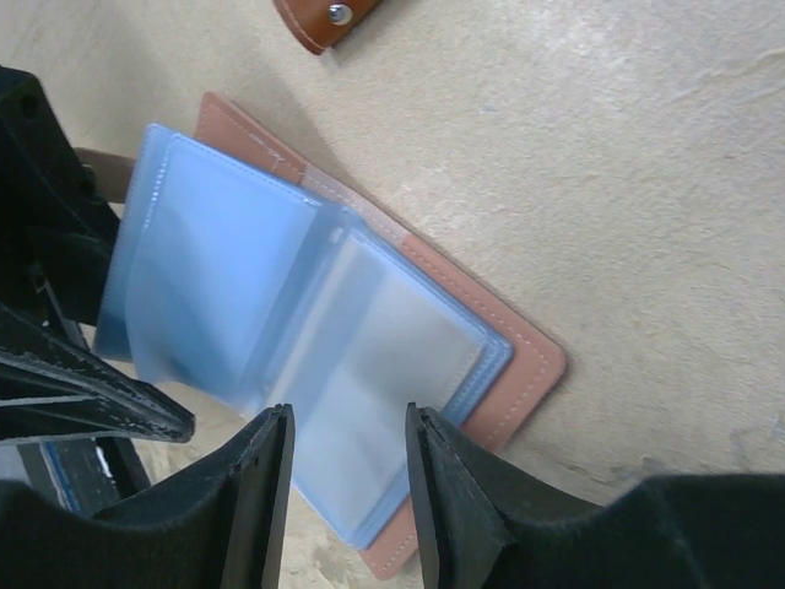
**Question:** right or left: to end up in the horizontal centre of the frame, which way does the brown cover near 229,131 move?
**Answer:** Right

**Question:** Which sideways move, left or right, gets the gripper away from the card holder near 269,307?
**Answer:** Right

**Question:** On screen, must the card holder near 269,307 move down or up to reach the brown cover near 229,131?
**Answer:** Up

